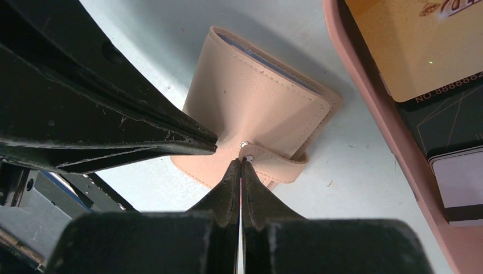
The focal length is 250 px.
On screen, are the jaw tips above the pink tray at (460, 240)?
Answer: yes
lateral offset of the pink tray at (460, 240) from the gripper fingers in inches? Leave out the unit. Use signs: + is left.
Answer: -4.6
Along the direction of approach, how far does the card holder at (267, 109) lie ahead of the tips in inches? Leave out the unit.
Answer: 0.5
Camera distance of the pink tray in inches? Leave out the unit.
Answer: 5.1
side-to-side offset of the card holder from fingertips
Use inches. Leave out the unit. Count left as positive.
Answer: -0.6
